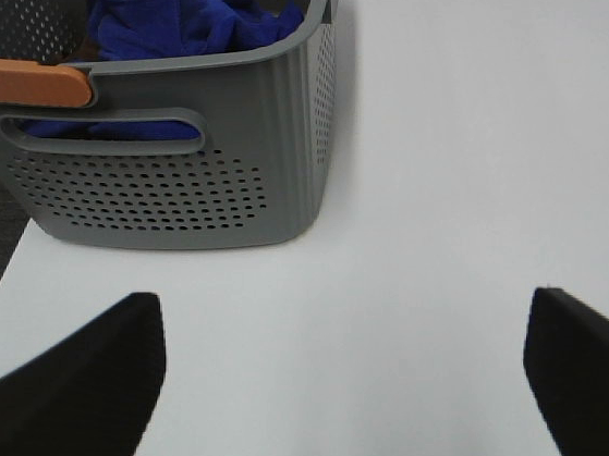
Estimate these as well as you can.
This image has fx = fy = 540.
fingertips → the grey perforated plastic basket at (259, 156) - 24 cm
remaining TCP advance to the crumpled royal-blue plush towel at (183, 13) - 36 cm
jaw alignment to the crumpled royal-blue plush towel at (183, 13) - 13 cm left, then 5 cm up
